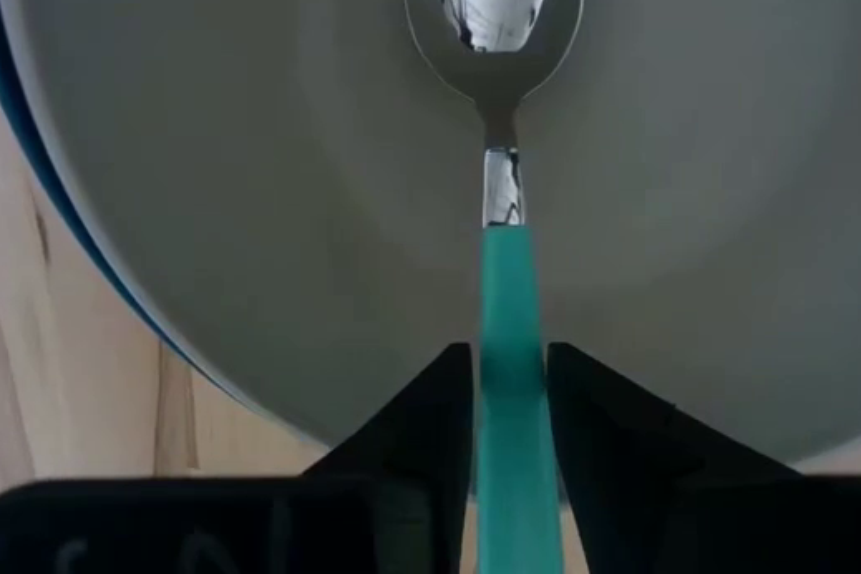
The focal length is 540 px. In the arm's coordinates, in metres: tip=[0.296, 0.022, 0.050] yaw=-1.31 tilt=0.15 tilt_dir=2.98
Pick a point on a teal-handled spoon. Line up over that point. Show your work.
Teal-handled spoon: at (506, 292)
Spot straight below the gripper: (513, 374)
Error right in the picture ≈ -0.001 m
Error up in the picture ≈ 0.018 m
Picture right, in the arm's axes = (cos(yaw), sin(yaw)) = (cos(-1.31), sin(-1.31)) = (0.258, -0.966)
Picture up, in the arm's axes = (-sin(yaw), cos(yaw)) = (0.966, 0.258)
Move = error right × picture right + error up × picture up = -0.001 × (0.258, -0.966) + 0.018 × (0.966, 0.258) = (0.017, 0.006) m
Target = tip + move = (0.296, 0.022) + (0.017, 0.006) = (0.313, 0.028) m
Distance to move = √(0.017² + 0.006²) = 0.018 m
Already lined up (within 0.02 m)? 0.018 < 0.02, so yes
